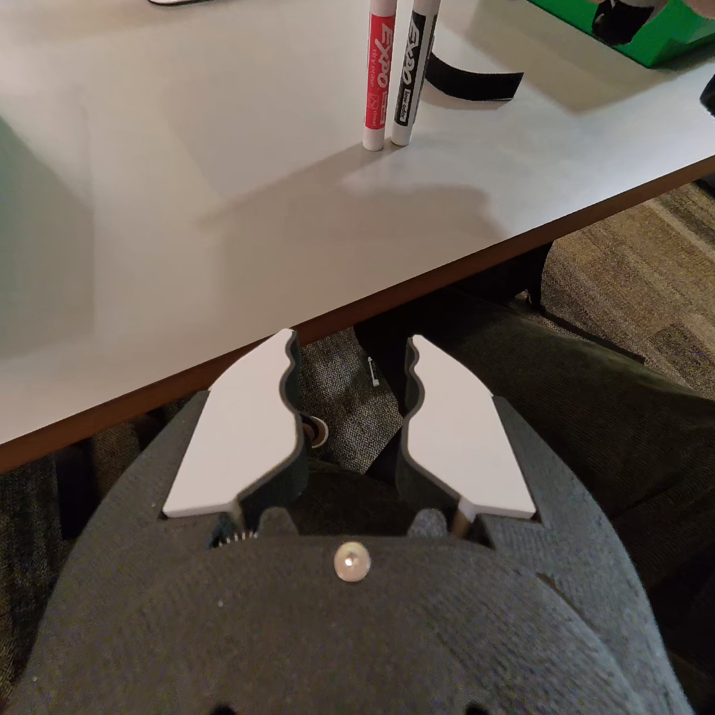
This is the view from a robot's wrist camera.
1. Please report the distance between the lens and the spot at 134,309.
194 millimetres
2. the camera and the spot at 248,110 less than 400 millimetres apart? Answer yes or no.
yes
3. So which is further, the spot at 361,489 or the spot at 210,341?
the spot at 361,489
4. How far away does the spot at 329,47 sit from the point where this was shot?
331 millimetres
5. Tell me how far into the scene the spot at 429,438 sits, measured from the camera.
77 millimetres
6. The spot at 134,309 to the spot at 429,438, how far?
207 millimetres
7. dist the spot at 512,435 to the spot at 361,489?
167 millimetres
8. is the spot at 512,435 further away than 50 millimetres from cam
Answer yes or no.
yes
